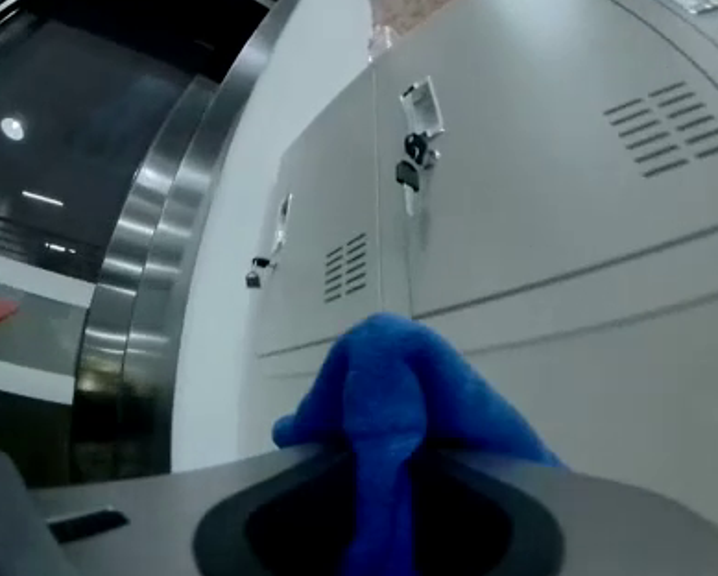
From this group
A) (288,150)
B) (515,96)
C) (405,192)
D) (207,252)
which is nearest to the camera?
(515,96)

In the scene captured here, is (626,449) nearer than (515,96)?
Yes

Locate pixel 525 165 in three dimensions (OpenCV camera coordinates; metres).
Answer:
(0.114, -0.087, 0.166)

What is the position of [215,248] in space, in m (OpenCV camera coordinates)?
(-0.255, -0.071, 0.469)

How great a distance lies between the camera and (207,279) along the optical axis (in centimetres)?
44.5

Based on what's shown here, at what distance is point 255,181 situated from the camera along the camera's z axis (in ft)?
1.837

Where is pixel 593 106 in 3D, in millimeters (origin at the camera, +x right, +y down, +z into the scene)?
(156, -127, 133)

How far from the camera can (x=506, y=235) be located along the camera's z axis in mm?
166

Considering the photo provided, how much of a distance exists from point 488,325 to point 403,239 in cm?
11.0

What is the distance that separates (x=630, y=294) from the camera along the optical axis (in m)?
0.103

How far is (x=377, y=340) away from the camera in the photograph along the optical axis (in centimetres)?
9.4

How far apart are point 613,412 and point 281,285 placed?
1.288 feet

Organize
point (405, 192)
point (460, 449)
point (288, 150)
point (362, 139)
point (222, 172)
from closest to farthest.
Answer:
1. point (460, 449)
2. point (405, 192)
3. point (362, 139)
4. point (222, 172)
5. point (288, 150)

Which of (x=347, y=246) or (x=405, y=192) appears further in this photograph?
(x=347, y=246)

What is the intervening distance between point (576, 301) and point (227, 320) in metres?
0.476

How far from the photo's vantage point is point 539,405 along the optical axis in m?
0.124

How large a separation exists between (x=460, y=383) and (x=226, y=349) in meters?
0.438

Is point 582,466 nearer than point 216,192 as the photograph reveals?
Yes

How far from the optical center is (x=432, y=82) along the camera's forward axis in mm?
267

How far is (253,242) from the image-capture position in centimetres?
52.4

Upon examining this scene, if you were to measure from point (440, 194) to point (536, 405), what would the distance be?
0.564ft

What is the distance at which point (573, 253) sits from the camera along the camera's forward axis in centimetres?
13.1

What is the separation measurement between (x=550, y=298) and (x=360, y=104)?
0.386 m
